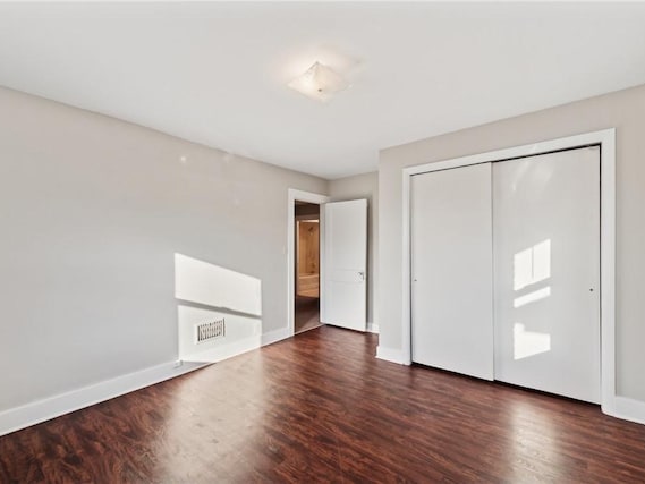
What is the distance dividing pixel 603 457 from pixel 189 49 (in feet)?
11.4

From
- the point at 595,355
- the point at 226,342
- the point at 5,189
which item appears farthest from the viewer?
the point at 226,342

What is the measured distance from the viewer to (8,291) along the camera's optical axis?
6.59 feet

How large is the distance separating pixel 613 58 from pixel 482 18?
1058 millimetres

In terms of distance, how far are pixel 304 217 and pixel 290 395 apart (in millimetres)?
4559

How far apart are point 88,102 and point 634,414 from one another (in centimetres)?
471

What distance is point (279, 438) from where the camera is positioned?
6.47ft

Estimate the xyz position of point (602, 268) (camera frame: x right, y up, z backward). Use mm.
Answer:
(2146, -201, -2307)

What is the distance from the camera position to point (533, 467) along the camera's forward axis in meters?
1.75

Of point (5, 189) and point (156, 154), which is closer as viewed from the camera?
point (5, 189)

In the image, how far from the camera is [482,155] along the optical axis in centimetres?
284

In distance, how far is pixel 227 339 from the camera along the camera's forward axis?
344 centimetres

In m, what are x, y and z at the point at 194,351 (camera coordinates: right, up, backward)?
(-1.37, -1.17, -3.12)

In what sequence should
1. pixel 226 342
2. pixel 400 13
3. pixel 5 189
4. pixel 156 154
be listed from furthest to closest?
pixel 226 342 > pixel 156 154 > pixel 5 189 > pixel 400 13

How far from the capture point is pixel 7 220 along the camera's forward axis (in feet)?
6.62

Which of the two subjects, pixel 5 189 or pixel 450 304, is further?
pixel 450 304

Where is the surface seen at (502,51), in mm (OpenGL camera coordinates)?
(1056, 1119, -1754)

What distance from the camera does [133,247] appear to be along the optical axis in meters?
2.66

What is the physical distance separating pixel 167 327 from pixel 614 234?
3.89m

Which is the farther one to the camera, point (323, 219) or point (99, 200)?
point (323, 219)

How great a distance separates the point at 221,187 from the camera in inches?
135

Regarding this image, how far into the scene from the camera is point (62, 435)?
199 cm

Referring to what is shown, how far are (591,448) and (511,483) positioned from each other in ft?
2.45
